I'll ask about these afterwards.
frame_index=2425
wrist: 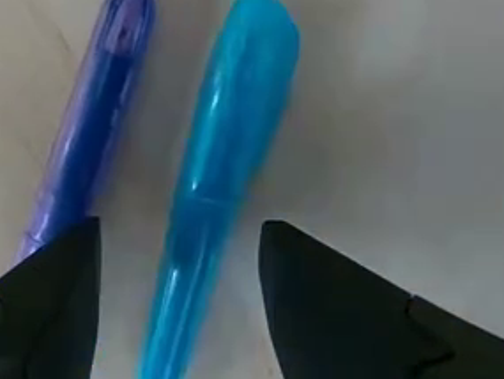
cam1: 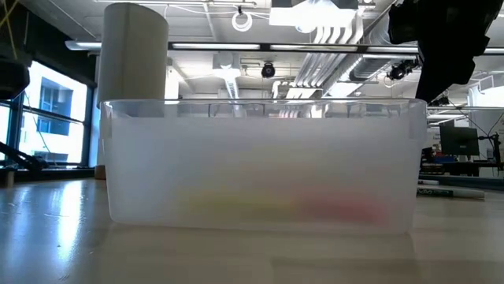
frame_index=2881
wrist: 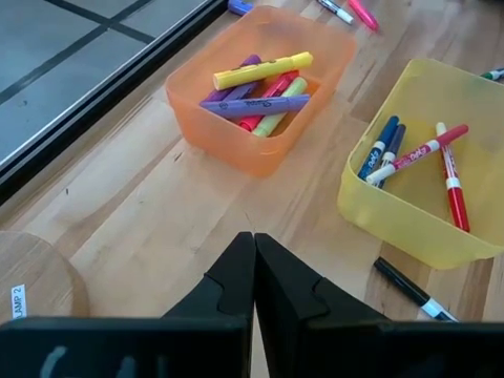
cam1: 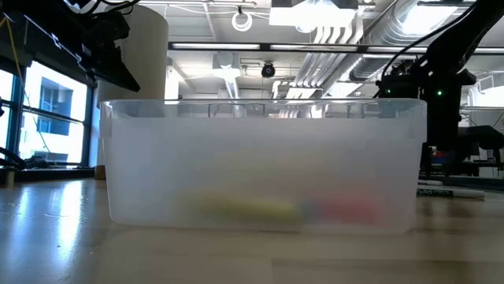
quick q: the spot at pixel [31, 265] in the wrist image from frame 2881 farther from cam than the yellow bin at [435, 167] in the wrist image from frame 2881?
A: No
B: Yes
A
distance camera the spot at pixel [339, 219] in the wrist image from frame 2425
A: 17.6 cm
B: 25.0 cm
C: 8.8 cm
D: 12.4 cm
D
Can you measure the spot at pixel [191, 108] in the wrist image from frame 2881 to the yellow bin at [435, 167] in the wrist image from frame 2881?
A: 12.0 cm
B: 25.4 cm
B
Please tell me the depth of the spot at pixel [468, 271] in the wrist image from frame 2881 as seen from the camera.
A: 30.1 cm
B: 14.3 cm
A
